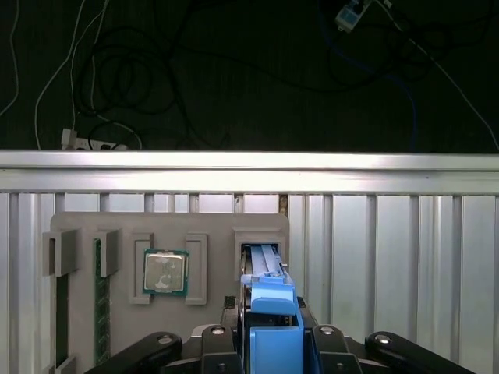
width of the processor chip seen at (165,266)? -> Looks like 35 mm.
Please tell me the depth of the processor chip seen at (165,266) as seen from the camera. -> The processor chip seen at (165,266) sits about 254 mm away.
